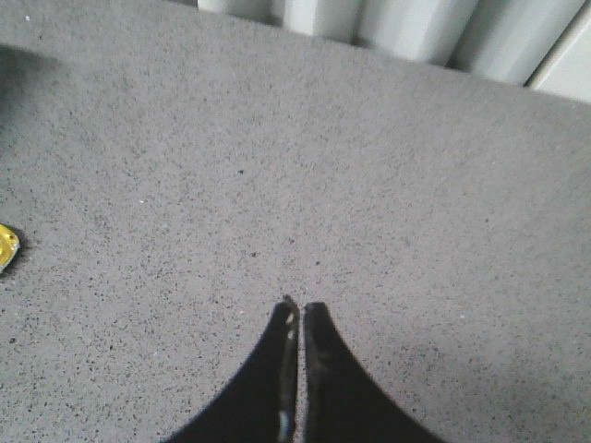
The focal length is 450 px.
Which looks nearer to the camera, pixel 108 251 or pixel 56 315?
pixel 56 315

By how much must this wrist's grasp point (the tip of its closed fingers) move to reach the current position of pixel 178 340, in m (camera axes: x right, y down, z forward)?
(-0.100, 0.074, 0.257)

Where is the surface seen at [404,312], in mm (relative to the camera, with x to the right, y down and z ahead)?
(94, 90, 406)

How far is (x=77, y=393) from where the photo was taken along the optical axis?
0.349 metres

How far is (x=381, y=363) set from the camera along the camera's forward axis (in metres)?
0.383

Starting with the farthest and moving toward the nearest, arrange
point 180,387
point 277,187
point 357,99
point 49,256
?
point 357,99 → point 277,187 → point 49,256 → point 180,387

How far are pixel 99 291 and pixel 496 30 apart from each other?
505 mm

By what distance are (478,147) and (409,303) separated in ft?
0.681

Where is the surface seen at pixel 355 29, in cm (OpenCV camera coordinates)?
(7.3, -23.3, 57.9)

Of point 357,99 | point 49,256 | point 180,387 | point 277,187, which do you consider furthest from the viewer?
point 357,99

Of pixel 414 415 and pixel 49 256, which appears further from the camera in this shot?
pixel 49 256

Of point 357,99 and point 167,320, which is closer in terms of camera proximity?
point 167,320

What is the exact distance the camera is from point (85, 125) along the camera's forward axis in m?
0.469

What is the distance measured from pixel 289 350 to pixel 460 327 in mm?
356

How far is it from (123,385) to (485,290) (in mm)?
324

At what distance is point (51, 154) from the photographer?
1.472 feet

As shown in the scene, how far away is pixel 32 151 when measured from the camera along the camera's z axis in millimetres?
449

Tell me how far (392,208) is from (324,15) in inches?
10.23

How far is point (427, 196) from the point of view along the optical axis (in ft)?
1.536

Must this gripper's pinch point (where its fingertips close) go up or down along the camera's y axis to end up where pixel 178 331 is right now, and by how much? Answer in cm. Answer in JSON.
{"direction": "down", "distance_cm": 6.8}

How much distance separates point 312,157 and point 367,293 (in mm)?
156

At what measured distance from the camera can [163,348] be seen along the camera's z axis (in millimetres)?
371

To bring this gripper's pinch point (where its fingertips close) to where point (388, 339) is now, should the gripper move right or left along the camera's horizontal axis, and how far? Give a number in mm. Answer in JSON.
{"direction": "right", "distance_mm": 77}

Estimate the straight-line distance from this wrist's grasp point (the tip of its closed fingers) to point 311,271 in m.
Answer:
0.299

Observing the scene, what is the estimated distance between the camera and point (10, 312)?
37.3 centimetres

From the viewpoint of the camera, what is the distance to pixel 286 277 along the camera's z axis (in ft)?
1.347

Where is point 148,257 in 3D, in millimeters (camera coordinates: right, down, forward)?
(-135, 42, 407)
